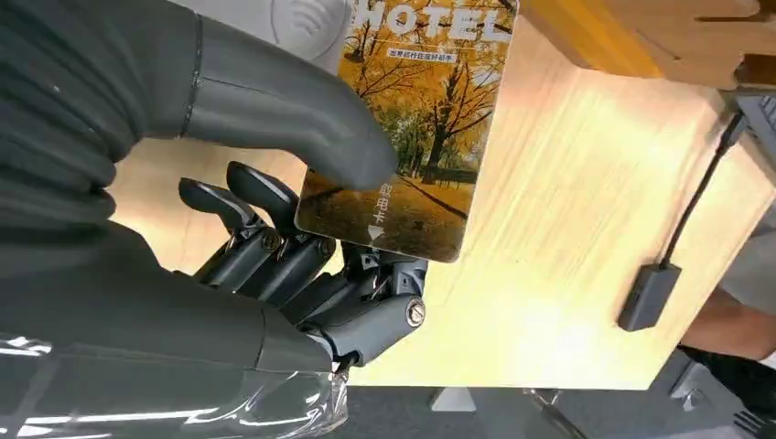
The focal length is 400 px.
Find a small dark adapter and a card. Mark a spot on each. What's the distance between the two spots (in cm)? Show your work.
Small dark adapter: at (655, 279), depth ≈ 38.1 cm
Card: at (424, 91), depth ≈ 12.0 cm
Offset across the image ≈ 26.6 cm
Depth offset = 38.1 − 12.0 = 26.1 cm
Distance = √(offset across the image² + depth offset²) = √(26.6² + 26.1²) = 37.3 cm
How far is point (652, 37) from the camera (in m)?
0.17
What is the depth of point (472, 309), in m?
0.30
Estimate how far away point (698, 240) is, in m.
0.42
